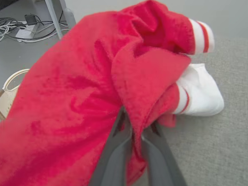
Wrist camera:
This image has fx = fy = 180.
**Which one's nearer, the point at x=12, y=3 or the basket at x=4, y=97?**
the basket at x=4, y=97

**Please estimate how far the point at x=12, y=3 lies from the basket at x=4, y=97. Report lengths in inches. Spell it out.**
sixty-five inches

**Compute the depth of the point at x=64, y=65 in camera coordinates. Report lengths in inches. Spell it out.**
six inches

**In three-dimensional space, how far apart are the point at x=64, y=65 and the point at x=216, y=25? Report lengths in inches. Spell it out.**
twenty-three inches

